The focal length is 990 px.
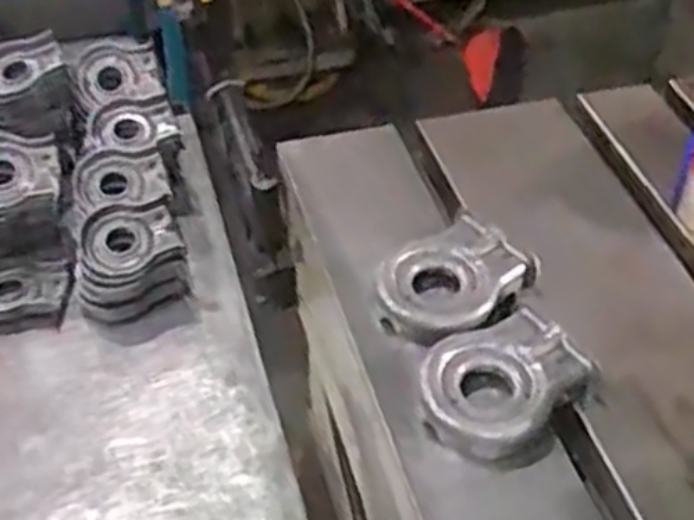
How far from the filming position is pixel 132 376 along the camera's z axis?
1225mm

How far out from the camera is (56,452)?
1.125m

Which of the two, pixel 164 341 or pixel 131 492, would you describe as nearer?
pixel 131 492

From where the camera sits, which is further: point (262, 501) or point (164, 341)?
point (164, 341)

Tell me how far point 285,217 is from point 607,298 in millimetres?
331

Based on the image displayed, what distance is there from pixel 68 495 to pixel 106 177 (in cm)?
47.0

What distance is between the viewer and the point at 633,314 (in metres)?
0.763

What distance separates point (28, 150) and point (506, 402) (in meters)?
0.844

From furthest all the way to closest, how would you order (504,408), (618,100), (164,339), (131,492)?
1. (164,339)
2. (131,492)
3. (618,100)
4. (504,408)

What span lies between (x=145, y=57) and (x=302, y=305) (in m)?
0.688

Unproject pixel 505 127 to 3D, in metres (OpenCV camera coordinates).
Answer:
(0.169, -0.142, 1.056)

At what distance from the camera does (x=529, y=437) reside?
0.695 m

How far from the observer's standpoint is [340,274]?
98.1 centimetres

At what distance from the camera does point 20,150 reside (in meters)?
1.313

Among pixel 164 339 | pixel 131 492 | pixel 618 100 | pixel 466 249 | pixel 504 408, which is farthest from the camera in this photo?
pixel 164 339

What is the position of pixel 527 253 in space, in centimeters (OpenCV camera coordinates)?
(14.9, -0.5, 81.3)

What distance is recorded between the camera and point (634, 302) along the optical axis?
2.522 feet

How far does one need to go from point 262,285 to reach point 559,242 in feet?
1.042

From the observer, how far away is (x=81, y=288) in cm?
129.6

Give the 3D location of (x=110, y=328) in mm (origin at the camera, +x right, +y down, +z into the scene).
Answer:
(-311, 91, 1307)

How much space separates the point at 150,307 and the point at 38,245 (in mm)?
189

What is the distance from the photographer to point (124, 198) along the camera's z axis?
1.366 meters
